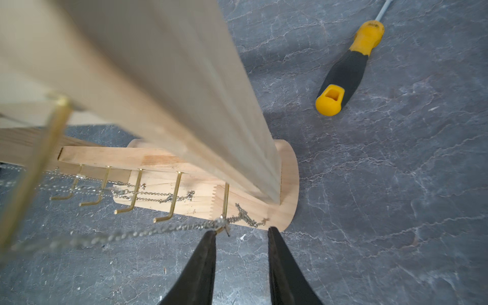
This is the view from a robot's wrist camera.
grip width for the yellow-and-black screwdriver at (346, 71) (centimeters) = 3
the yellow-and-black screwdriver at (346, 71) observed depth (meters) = 0.17
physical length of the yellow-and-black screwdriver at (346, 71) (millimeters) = 115
